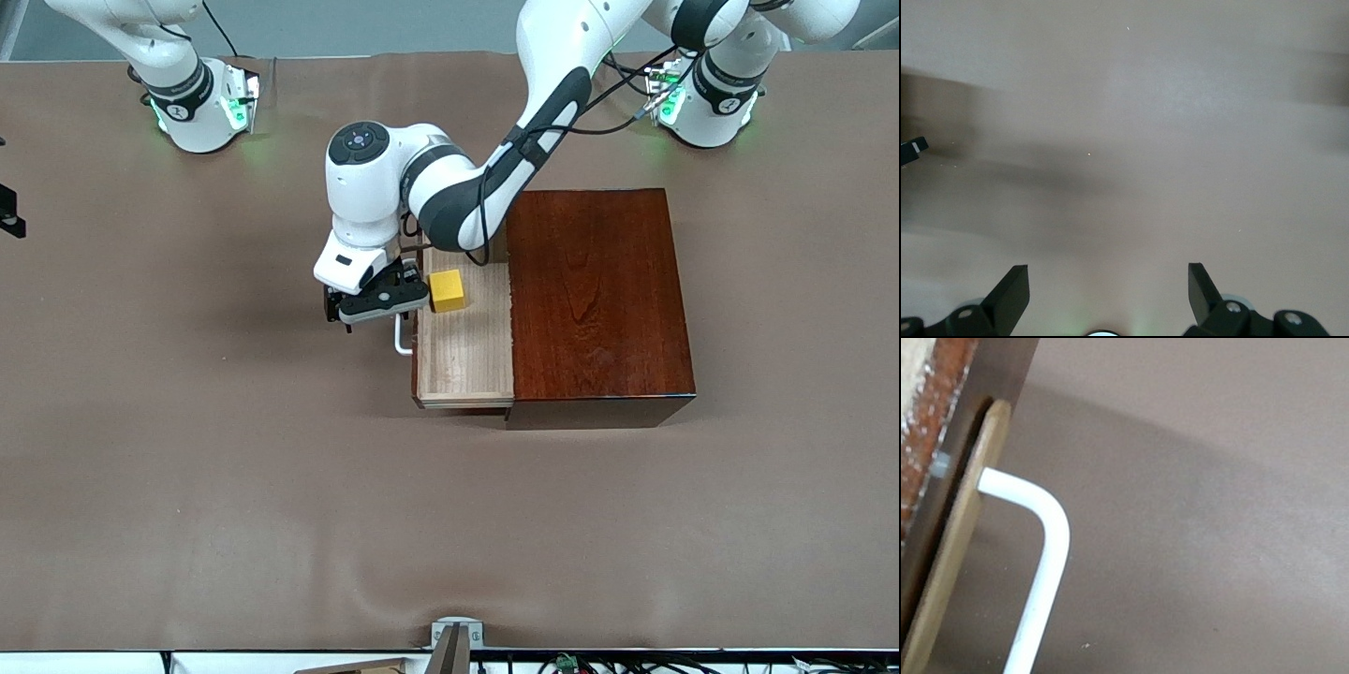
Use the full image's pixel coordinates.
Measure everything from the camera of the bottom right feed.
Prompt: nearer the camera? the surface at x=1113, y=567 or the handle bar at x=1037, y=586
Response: The handle bar at x=1037, y=586.

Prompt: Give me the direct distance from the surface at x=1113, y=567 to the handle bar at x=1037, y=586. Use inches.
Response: 5.7 in.

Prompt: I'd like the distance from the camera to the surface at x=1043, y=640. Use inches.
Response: 11.2 in.

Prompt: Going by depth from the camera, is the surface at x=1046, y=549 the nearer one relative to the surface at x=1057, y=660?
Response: Yes.

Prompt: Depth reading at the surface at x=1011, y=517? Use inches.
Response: 11.4 in.

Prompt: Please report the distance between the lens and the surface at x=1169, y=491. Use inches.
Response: 11.6 in.

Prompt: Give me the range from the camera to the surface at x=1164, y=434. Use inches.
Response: 11.8 in.

